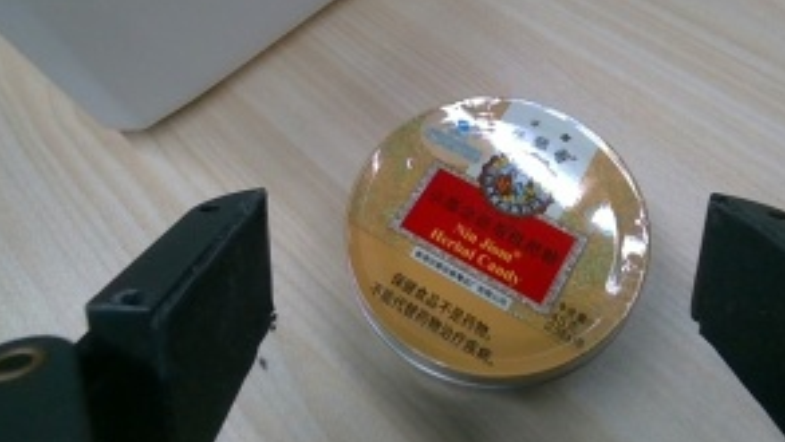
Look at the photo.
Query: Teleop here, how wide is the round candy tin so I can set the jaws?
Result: 2.6 inches.
